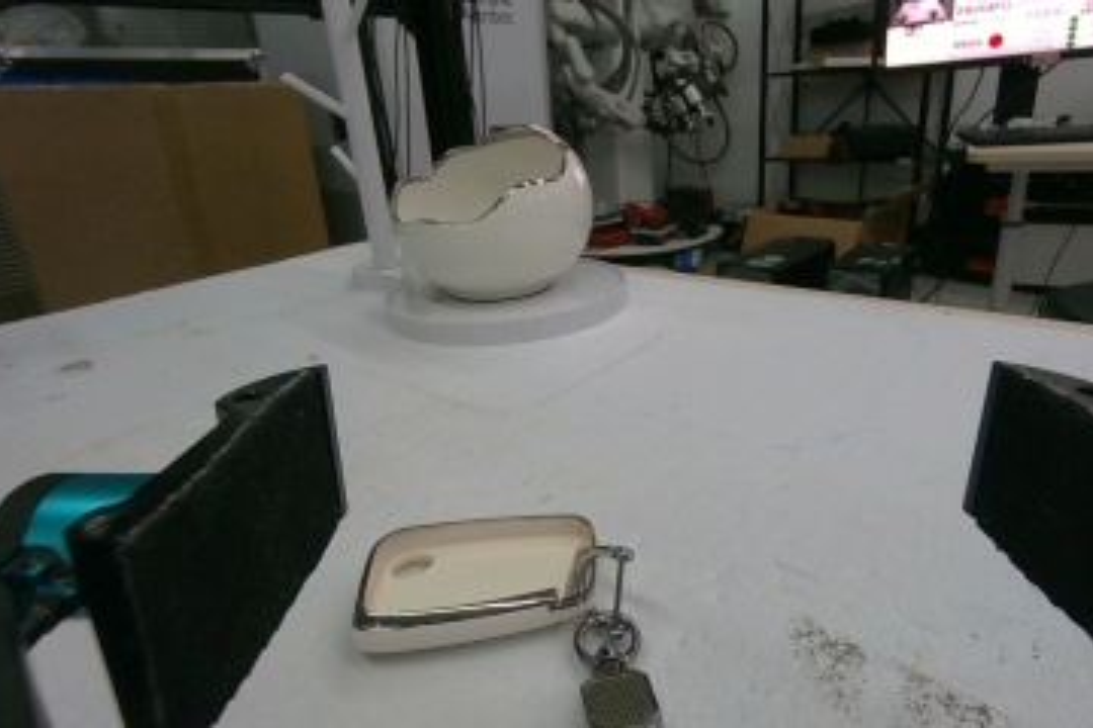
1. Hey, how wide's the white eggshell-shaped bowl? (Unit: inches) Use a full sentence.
The true width of the white eggshell-shaped bowl is 4.9 inches.
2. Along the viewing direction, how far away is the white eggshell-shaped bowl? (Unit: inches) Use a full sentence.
The z-distance from the camera to the white eggshell-shaped bowl is 15.2 inches.
